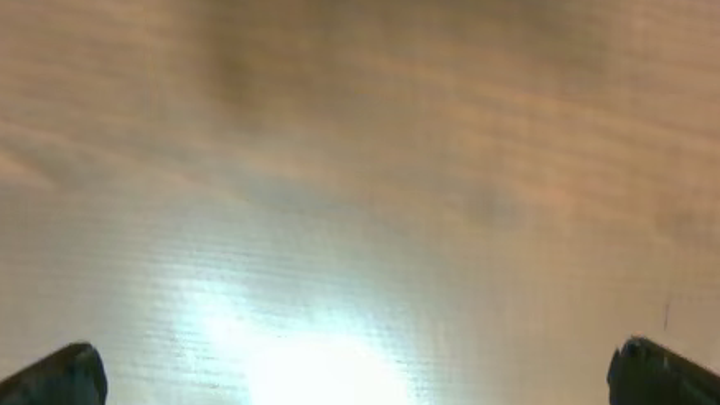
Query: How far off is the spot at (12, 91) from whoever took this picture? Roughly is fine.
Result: 19 centimetres
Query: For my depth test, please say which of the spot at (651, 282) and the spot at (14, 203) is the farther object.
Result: The spot at (651, 282)
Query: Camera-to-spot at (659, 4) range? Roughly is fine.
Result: 21 centimetres
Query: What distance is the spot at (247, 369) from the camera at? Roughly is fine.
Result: 22 centimetres
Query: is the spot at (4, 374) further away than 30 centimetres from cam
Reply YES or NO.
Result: NO
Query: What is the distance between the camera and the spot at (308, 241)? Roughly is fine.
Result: 22 centimetres
